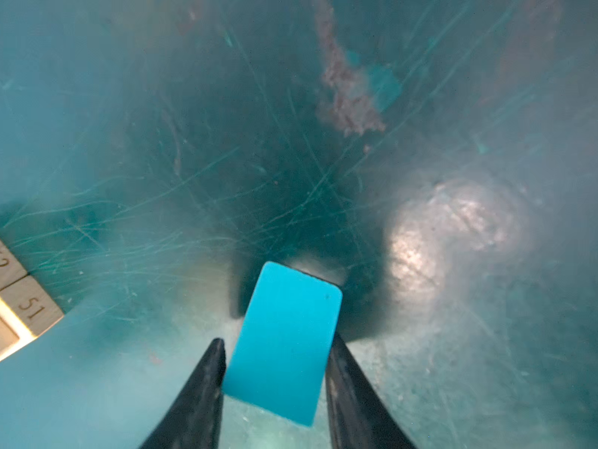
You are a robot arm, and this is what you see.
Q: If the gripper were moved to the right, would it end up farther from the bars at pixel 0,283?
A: yes
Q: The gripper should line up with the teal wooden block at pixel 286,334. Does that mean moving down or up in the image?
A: up
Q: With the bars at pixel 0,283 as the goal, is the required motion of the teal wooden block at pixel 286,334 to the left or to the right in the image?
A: left
